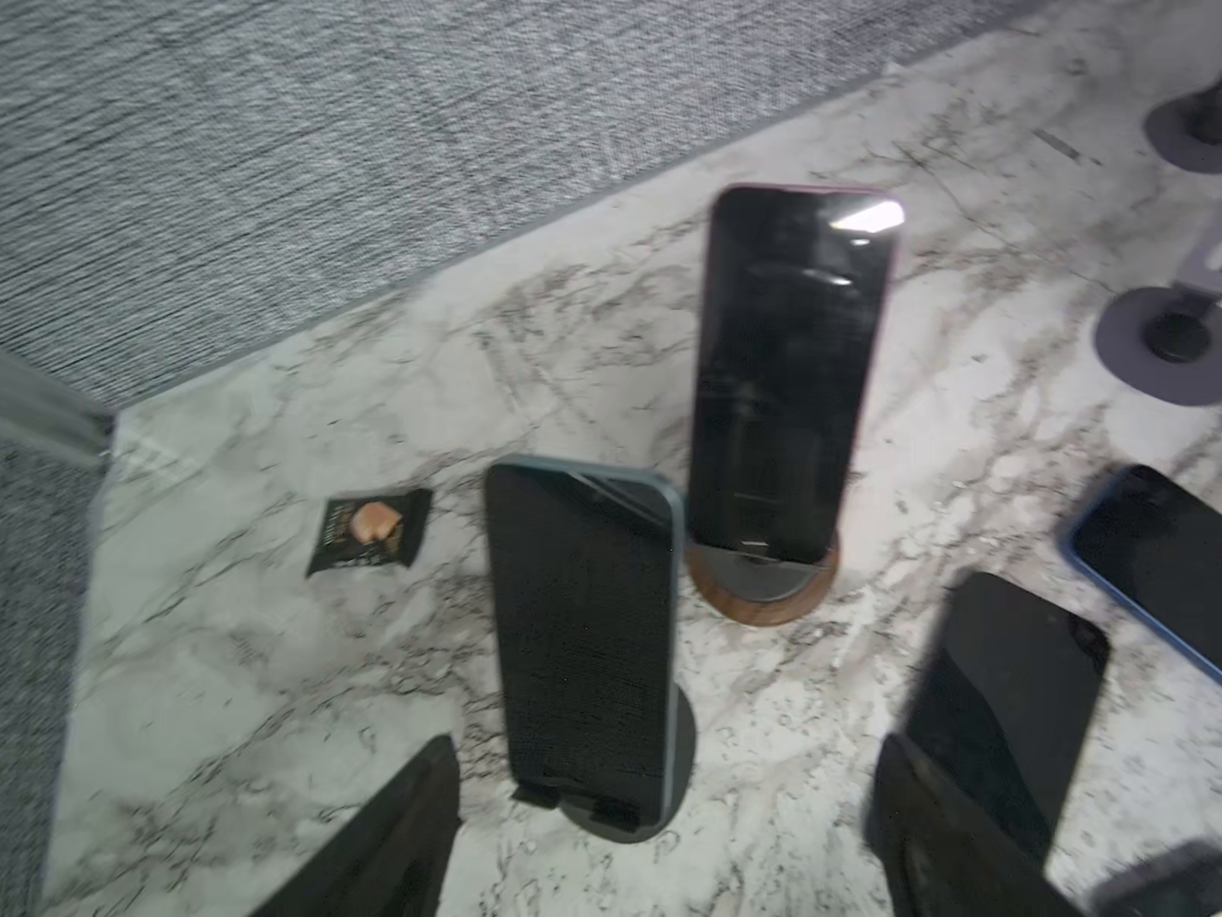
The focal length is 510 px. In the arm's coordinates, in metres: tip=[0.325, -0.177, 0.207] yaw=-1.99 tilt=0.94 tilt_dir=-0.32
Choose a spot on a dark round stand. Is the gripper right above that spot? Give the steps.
Dark round stand: pixel (1173, 345)
Spot straight below the gripper: (710, 747)
Error right in the image ≈ 0.293 m
Error up in the image ≈ 0.203 m
Image right, in the arm's axes = (cos(yaw), sin(yaw)) = (cos(-1.99), sin(-1.99)) = (-0.407, -0.913)
Image up, in the arm's axes = (-sin(yaw), cos(yaw)) = (0.913, -0.407)
Move = error right × image right + error up × image up = 0.293 × (-0.407, -0.913) + 0.203 × (0.913, -0.407) = (0.066, -0.350) m
New position = tip + move = (0.325, -0.177) + (0.066, -0.350) = (0.391, -0.527) m
Distance to move = √(0.066² + (-0.350)²) = 0.356 m
Lined up (within 0.02 m)? 0.356 ≥ 0.02, so no
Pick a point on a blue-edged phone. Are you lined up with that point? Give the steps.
Blue-edged phone: pixel (583, 523)
Spot straight below the gripper: (710, 747)
Error right in the image ≈ -0.031 m
Error up in the image ≈ 0.062 m
Image right, in the arm's axes = (cos(yaw), sin(yaw)) = (cos(-1.99), sin(-1.99)) = (-0.407, -0.913)
Image up, in the arm's axes = (-sin(yaw), cos(yaw)) = (0.913, -0.407)
Move = error right × image right + error up × image up = -0.031 × (-0.407, -0.913) + 0.062 × (0.913, -0.407) = (0.069, 0.003) m
New position = tip + move = (0.325, -0.177) + (0.069, 0.003) = (0.394, -0.174) m
Distance to move = √(0.069² + 0.003²) = 0.069 m
Lined up (within 0.02 m)? 0.069 ≥ 0.02, so no
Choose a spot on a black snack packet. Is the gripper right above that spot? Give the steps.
Black snack packet: pixel (369, 526)
Spot straight below the gripper: (710, 747)
Error right in the image ≈ -0.214 m
Error up in the image ≈ 0.120 m
Image right, in the arm's axes = (cos(yaw), sin(yaw)) = (cos(-1.99), sin(-1.99)) = (-0.407, -0.913)
Image up, in the arm's axes = (-sin(yaw), cos(yaw)) = (0.913, -0.407)
Move = error right × image right + error up × image up = -0.214 × (-0.407, -0.913) + 0.120 × (0.913, -0.407) = (0.197, 0.147) m
New position = tip + move = (0.325, -0.177) + (0.197, 0.147) = (0.522, -0.030) m
Distance to move = √(0.197² + 0.147²) = 0.246 m
Lined up (within 0.02 m)? 0.246 ≥ 0.02, so no
